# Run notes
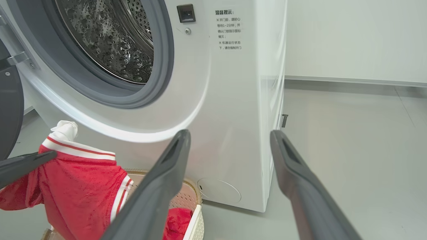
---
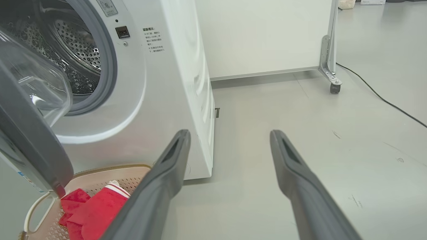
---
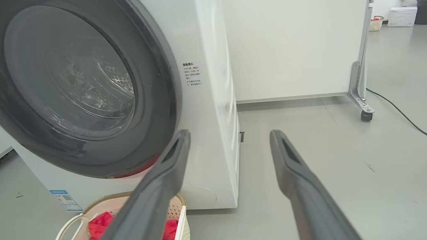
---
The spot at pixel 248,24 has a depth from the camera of eight hundred sixty-seven millimetres.
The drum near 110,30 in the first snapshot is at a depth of six hundred twenty-two millimetres.
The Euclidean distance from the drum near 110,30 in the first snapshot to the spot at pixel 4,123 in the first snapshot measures three hundred sixty-four millimetres.
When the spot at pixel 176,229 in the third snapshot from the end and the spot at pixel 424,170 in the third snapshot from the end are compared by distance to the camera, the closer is the spot at pixel 176,229 in the third snapshot from the end.
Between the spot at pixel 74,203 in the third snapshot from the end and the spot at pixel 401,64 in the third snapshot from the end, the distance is one thousand millimetres.
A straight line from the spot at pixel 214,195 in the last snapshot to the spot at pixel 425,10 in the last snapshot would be three thousand forty-seven millimetres long.
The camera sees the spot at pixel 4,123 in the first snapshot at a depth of four hundred millimetres.
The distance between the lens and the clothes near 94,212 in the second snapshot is four hundred forty-three millimetres.
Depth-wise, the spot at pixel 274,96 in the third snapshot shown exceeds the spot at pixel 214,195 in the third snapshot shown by four hundred seventy millimetres.
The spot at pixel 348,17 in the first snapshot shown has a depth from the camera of six hundred sixty-eight millimetres.
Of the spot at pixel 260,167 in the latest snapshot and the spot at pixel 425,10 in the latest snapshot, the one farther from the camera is the spot at pixel 425,10 in the latest snapshot.
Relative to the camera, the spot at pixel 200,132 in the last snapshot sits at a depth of four hundred fifty-four millimetres.
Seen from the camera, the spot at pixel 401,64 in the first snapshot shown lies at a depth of six hundred eighty-seven millimetres.
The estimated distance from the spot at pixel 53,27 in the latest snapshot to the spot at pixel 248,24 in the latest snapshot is six hundred eighty-seven millimetres.
